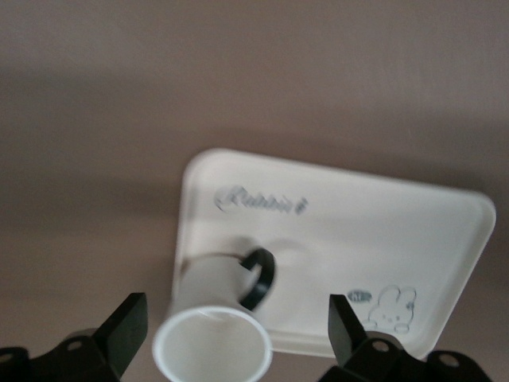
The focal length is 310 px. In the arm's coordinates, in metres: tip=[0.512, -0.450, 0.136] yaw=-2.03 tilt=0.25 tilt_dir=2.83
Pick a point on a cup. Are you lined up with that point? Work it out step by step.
Cup: at (211, 340)
Going straight down, the gripper lands at: (240, 211)
Error right in the picture ≈ -0.033 m
Error up in the picture ≈ -0.125 m
Picture right, in the arm's axes = (cos(yaw), sin(yaw)) = (cos(-2.03), sin(-2.03)) = (-0.443, -0.896)
Picture up, in the arm's axes = (-sin(yaw), cos(yaw)) = (0.896, -0.443)
Move = error right × picture right + error up × picture up = -0.033 × (-0.443, -0.896) + (-0.125) × (0.896, -0.443) = (-0.097, 0.085) m
Target = tip + move = (0.512, -0.450) + (-0.097, 0.085) = (0.415, -0.365) m
Distance to move = √((-0.097)² + 0.085²) = 0.129 m
Lined up (within 0.02 m)? 0.129 ≥ 0.02, so no
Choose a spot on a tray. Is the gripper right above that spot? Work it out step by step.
Tray: at (394, 244)
Going straight down, the gripper lands at: (240, 211)
Error right in the picture ≈ 0.156 m
Error up in the picture ≈ -0.042 m
Picture right, in the arm's axes = (cos(yaw), sin(yaw)) = (cos(-2.03), sin(-2.03)) = (-0.443, -0.896)
Picture up, in the arm's axes = (-sin(yaw), cos(yaw)) = (0.896, -0.443)
Move = error right × picture right + error up × picture up = 0.156 × (-0.443, -0.896) + (-0.042) × (0.896, -0.443) = (-0.107, -0.121) m
Target = tip + move = (0.512, -0.450) + (-0.107, -0.121) = (0.405, -0.571) m
Distance to move = √((-0.107)² + (-0.121)²) = 0.162 m
Lined up (within 0.02 m)? 0.162 ≥ 0.02, so no
